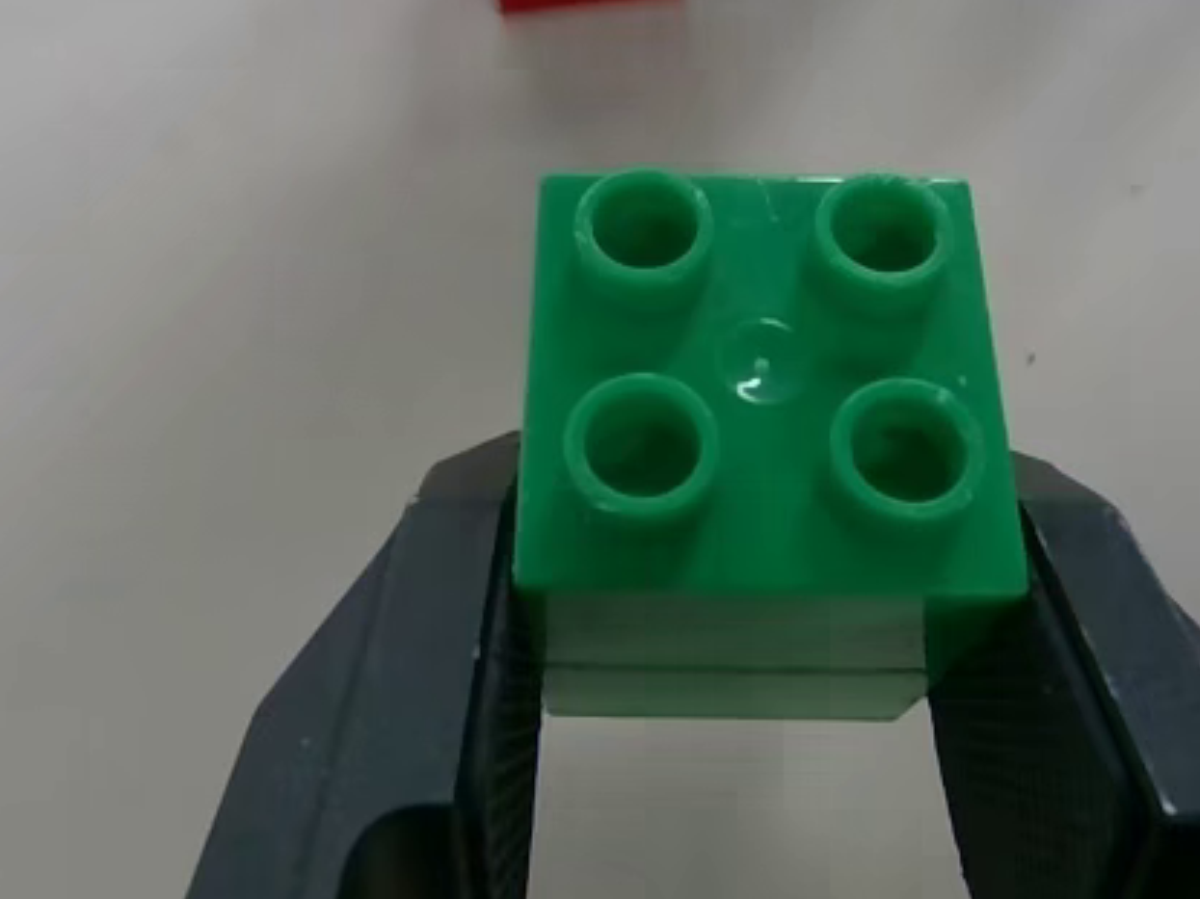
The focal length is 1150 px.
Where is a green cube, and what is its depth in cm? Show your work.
Location: (770, 501)
Endpoints: (523, 440), (1006, 449)
Size in pixels = √((1006 - 523)² + (449 - 440)²) = 483 px
Real size ≈ 3.1 cm
Depth = focal length · real size / size in pixels = 1150 · 3.1 / 483 = 7.4 cm
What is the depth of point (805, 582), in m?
0.07
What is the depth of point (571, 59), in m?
0.18
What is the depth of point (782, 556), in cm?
7.1
